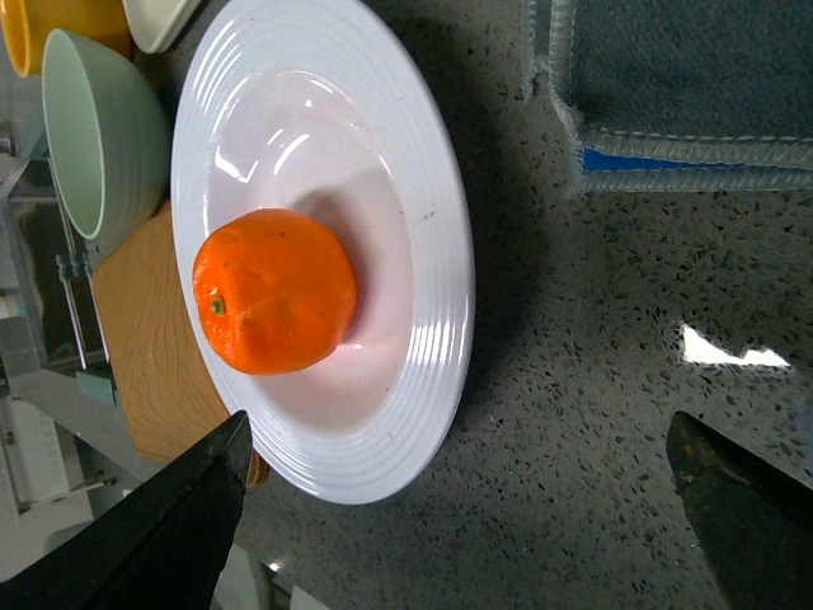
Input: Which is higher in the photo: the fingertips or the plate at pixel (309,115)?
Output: The plate at pixel (309,115)
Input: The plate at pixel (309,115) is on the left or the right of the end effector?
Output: Left
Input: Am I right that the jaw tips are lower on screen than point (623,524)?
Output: No
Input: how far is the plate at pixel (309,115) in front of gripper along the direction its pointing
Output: 16.4 centimetres
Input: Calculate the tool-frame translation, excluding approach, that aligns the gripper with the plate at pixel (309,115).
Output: 5.2 centimetres left; 3.3 centimetres up
